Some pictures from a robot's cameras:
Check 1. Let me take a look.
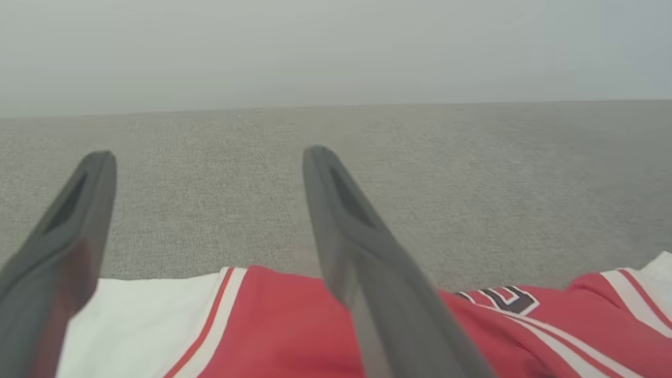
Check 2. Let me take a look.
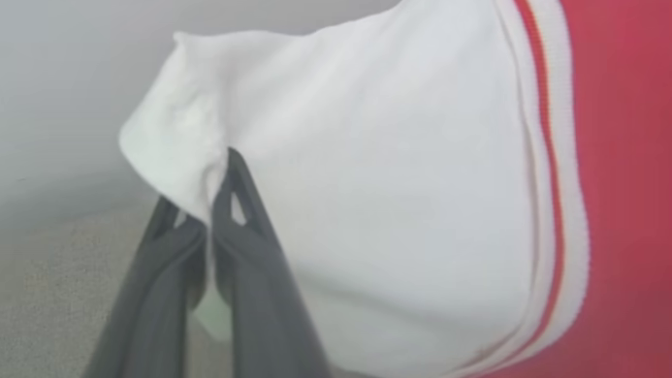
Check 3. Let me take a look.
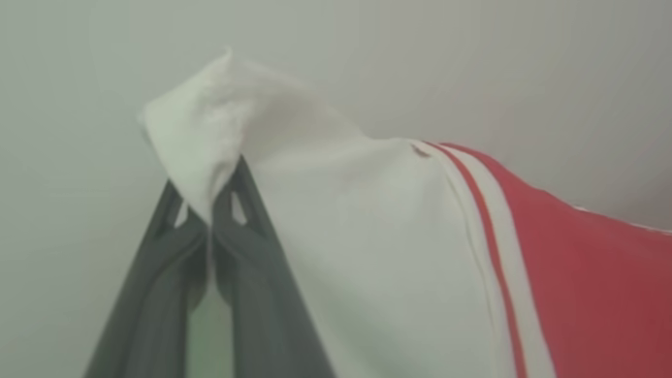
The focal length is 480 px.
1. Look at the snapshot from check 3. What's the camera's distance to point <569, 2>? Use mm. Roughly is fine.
The photo places point <569, 2> at a depth of 305 millimetres.
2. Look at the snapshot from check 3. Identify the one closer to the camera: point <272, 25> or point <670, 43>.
Of point <272, 25> and point <670, 43>, the one in front from the camera's view is point <272, 25>.
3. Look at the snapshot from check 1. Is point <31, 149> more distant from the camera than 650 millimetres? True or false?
false
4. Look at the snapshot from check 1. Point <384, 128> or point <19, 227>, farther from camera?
Comparing point <19, 227> and point <384, 128>, the more distant object is point <384, 128>.
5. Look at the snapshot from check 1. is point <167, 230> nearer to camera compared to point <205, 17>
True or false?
true
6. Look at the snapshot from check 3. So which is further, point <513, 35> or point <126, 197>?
Of point <513, 35> and point <126, 197>, the more remote from the camera is point <513, 35>.
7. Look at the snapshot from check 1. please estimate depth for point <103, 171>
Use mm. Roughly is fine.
Point <103, 171> appears at a camera distance of 89 millimetres.
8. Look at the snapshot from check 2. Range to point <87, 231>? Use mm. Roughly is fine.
The distance from the camera to point <87, 231> is 422 millimetres.
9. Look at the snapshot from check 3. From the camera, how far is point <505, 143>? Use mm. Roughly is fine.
Point <505, 143> appears at a camera distance of 271 millimetres.
